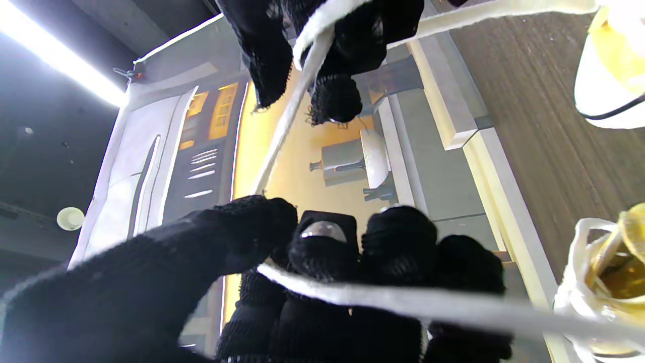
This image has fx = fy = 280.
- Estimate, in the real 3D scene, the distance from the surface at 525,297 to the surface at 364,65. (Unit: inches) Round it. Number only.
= 16
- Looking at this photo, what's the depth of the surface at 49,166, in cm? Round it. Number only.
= 234
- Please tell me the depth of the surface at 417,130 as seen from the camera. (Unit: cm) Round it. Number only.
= 55
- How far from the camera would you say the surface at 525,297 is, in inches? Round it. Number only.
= 14
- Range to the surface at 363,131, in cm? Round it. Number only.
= 60
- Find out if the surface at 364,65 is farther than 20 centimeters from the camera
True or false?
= False.
